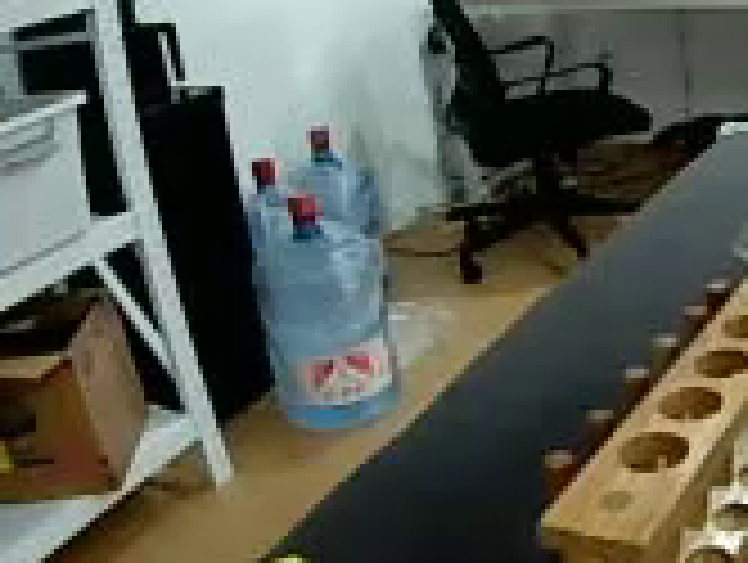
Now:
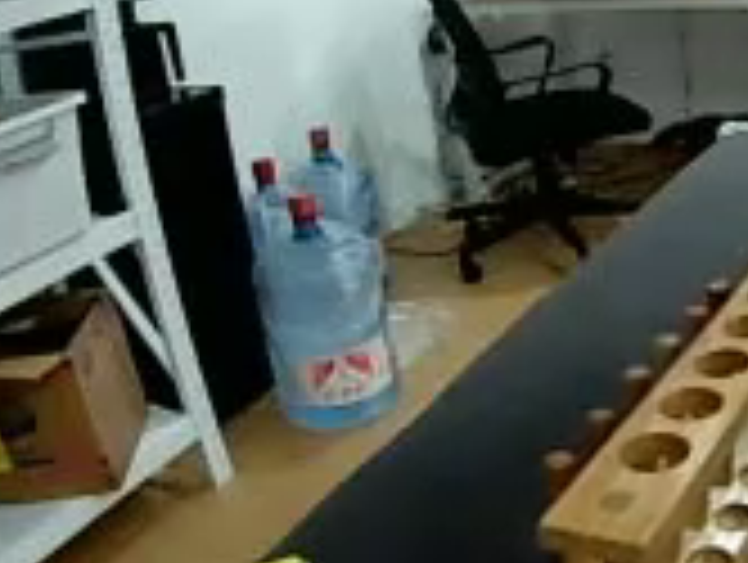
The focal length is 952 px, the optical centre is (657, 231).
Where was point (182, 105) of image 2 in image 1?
[182, 105]
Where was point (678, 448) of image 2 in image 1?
[677, 448]
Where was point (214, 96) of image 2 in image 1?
[214, 96]
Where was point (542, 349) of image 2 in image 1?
[542, 349]
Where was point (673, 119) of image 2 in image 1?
[673, 119]
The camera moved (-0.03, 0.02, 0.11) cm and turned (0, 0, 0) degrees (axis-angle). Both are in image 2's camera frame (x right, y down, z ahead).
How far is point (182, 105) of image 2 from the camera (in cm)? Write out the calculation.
Same point in image 1: (182, 105)
Lens distortion: too large to triangulate
Depth ≈ 176.9 cm
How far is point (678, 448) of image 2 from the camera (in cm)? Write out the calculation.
Same point in image 1: (677, 448)
Lens distortion: small
Corrected for the turn = (677, 448) rotated by (0, 0, 0) degrees = (677, 448)
Shift in x = 677 − 678 = -1 px, too small to triangulate
Depth ≈ 30.3 cm
